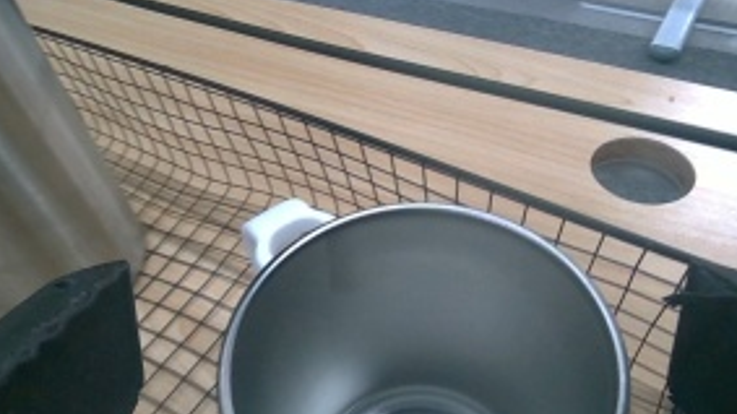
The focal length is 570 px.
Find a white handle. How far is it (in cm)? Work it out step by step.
Position in the image: (290, 217)
Opposite edges: (249, 249), (308, 207)
Apparent size = sqrt((308 - 249)^2 + (249 - 207)^2) = 72 px
Actual size: about 2.3 cm
Depth = focal length * actual size / apparent size = 570 * 2.3 / 72 = 18.2 cm
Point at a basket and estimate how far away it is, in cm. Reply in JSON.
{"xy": [214, 152], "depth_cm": 33.3}
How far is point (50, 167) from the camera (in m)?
0.22
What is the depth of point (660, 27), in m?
1.48
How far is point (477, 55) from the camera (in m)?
0.37
